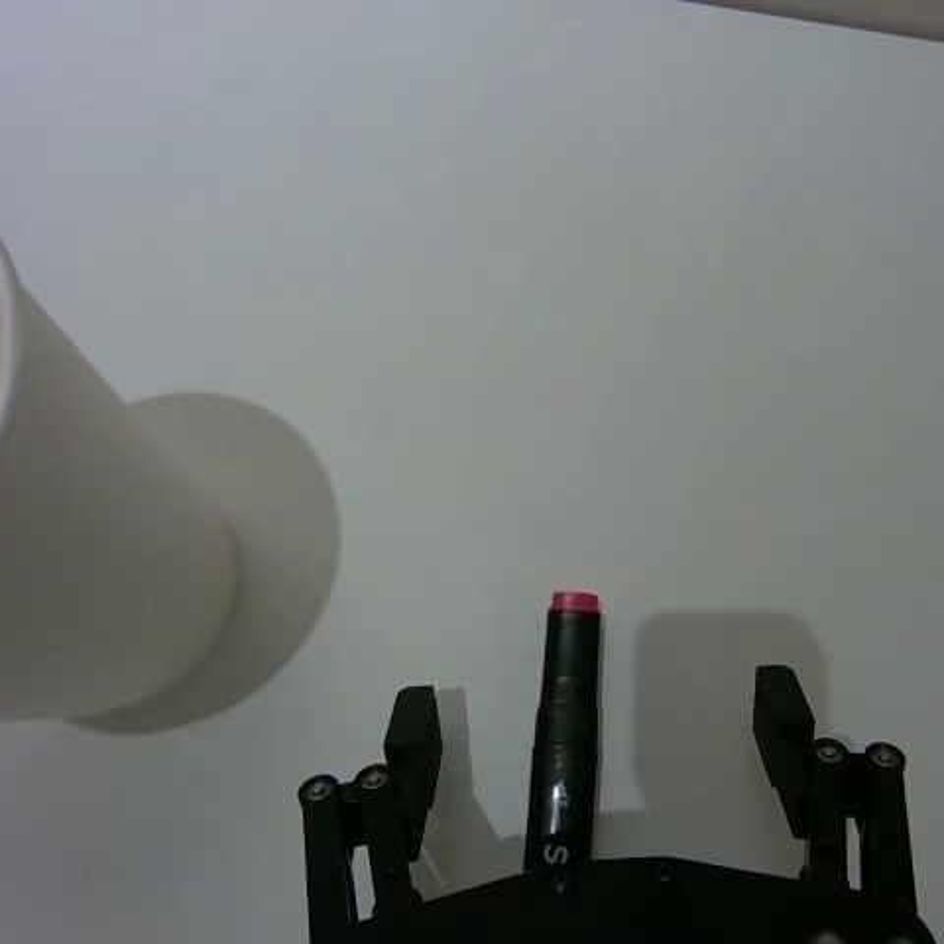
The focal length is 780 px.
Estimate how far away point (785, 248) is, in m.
0.256
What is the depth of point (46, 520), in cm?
11.5
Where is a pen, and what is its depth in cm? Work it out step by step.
Position in the image: (565, 736)
Endpoints: (535, 730), (600, 734)
Apparent span = √((600 − 535)² + (734 − 730)²) = 65 px
Real span ≈ 1.6 cm
Distance from the camera = focal length × real span / apparent span = 780 × 1.6 / 65 = 19.2 cm
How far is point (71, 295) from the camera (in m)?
0.242
